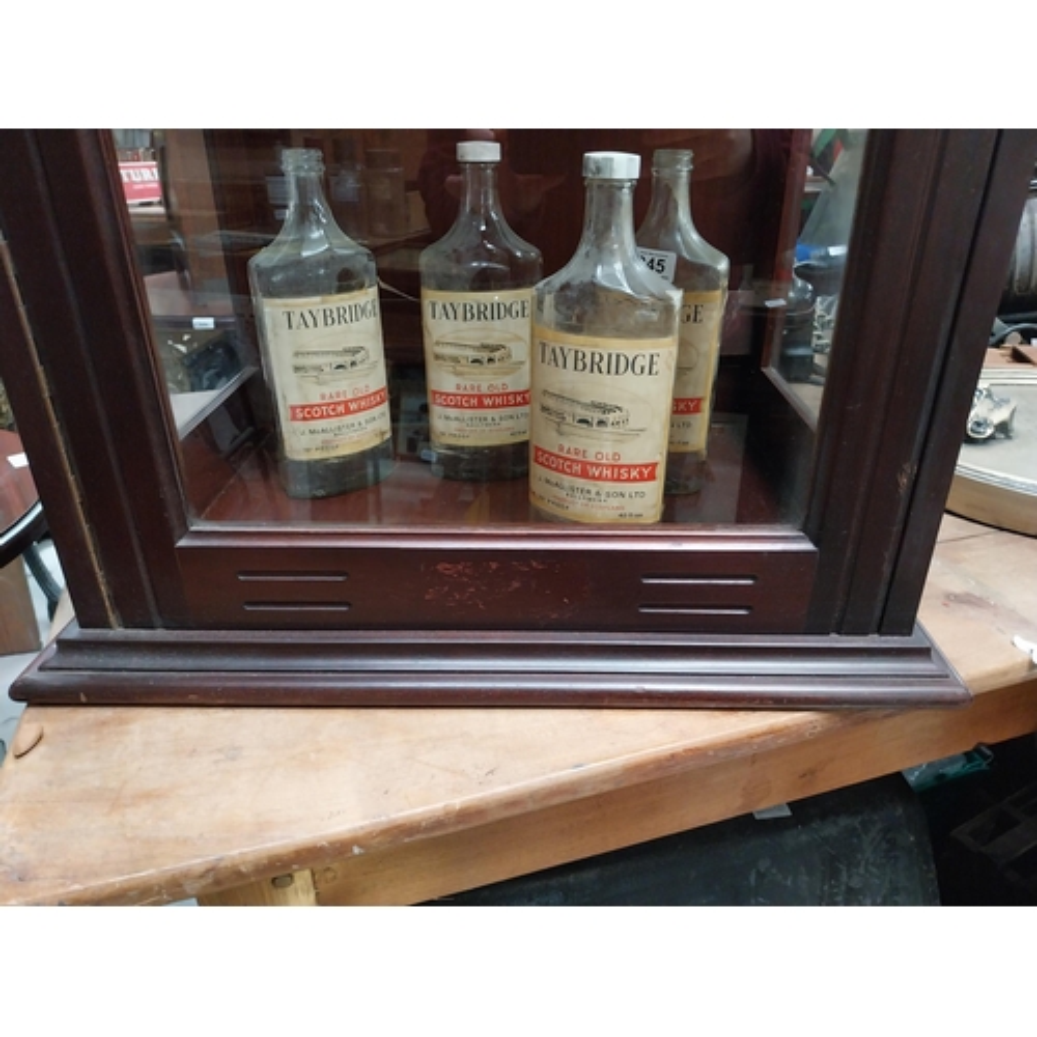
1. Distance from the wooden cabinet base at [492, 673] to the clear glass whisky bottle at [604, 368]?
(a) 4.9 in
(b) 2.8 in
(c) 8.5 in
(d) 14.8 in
c
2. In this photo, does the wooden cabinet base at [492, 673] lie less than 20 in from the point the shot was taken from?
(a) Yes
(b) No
b
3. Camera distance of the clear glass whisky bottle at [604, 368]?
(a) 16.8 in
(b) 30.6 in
b
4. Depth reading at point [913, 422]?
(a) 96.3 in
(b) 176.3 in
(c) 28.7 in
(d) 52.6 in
c
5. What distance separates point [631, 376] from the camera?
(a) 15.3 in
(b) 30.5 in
b
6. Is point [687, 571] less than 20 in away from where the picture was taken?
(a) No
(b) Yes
a
